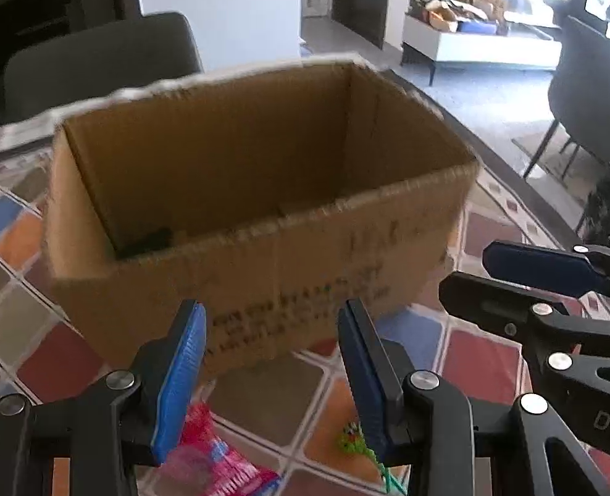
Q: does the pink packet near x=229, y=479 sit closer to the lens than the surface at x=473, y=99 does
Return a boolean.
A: true
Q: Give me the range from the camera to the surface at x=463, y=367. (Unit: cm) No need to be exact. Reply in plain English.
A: Roughly 27 cm.
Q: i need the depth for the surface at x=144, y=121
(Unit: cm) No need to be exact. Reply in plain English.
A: 24 cm, roughly.
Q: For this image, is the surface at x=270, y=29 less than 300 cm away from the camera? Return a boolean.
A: true
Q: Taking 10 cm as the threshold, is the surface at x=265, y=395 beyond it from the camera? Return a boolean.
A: true
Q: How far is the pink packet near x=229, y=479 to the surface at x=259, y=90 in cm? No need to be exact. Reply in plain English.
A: roughly 26 cm
